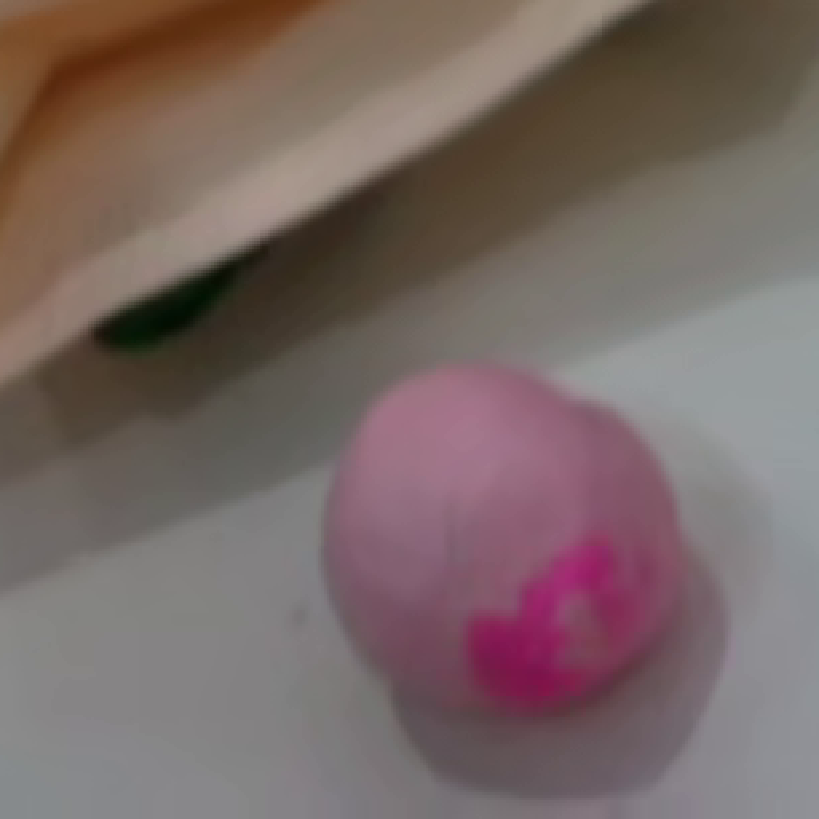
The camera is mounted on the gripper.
**Question:** narrower than 3 cm, the peach? Write 1 for yes and 0 for no.
**Answer:** 0

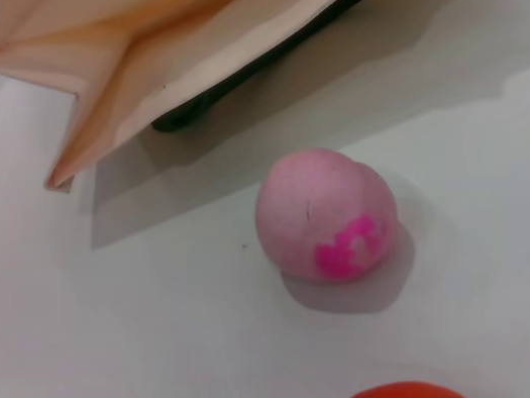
**Question:** narrower than 3 cm, the pink ball? Write 1 for yes and 0 for no.
**Answer:** 0

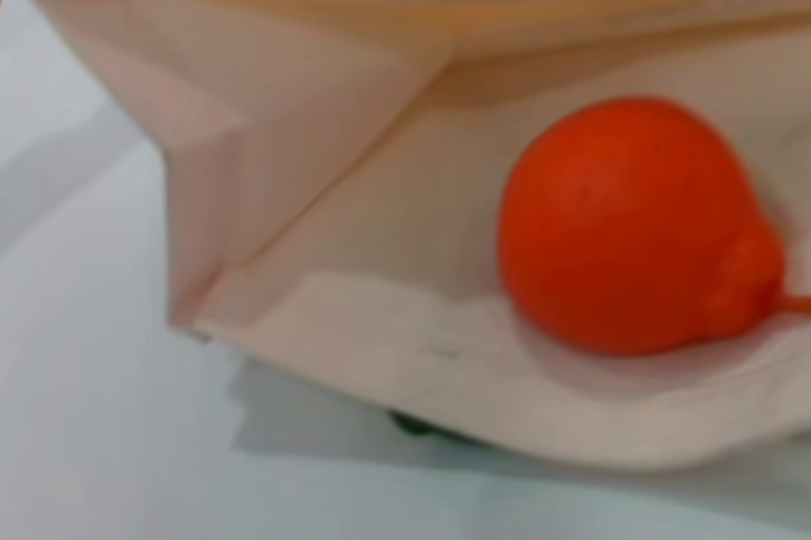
**Question:** narrower than 20 cm, the orange? Write 1 for yes and 0 for no.
**Answer:** 1

